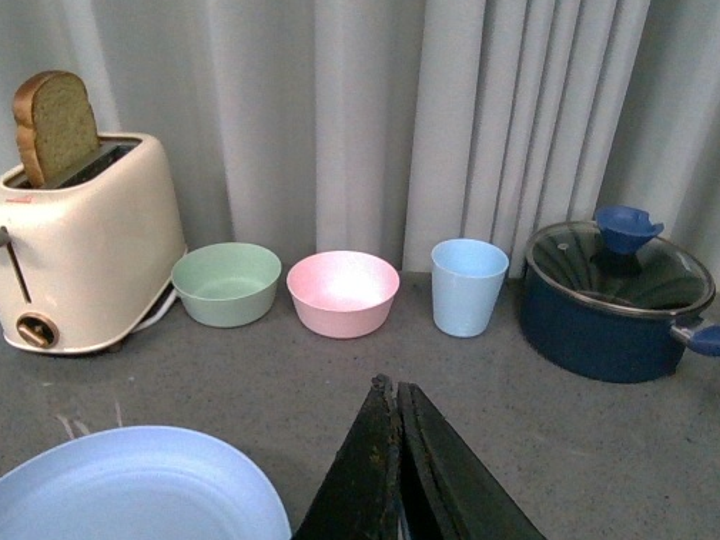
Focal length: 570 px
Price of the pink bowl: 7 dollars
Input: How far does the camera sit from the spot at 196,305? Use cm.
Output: 55.6 cm
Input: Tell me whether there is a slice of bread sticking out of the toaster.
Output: Yes, a slice of bread is sticking up out of the toaster.
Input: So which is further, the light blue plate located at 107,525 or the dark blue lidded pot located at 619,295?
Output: The dark blue lidded pot
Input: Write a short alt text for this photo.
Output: A robot gripper reaches over a grey tabletop set with kitchenware in front of a pale curtain.
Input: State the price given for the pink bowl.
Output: The pink bowl is priced at 7 dollars.
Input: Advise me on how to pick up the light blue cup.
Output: Grip its sides gently, keeping it upright.
